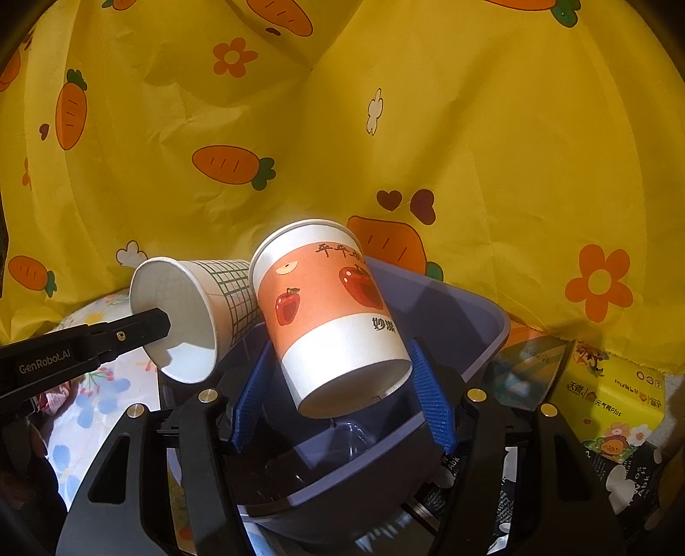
<question>Taking the apple-print cup near (330, 316) as the reference, how far behind it is point (558, 234) in depth?
[a] 0.17 m
[b] 0.29 m
[c] 0.10 m
[d] 0.06 m</question>
<answer>[c] 0.10 m</answer>
<question>Taking point (550, 322) as the reference, how far behind it is point (396, 244) in depth?
[a] 0.18 m
[b] 0.25 m</question>
<answer>[a] 0.18 m</answer>
<question>Taking point (357, 262) as the reference, how far behind it is point (455, 95) in depth?
[a] 0.01 m
[b] 0.04 m
[c] 0.02 m
[d] 0.10 m</question>
<answer>[d] 0.10 m</answer>
<question>how far away is point (199, 100) from the camera in this shot
[a] 0.36 m
[b] 0.65 m</question>
<answer>[a] 0.36 m</answer>
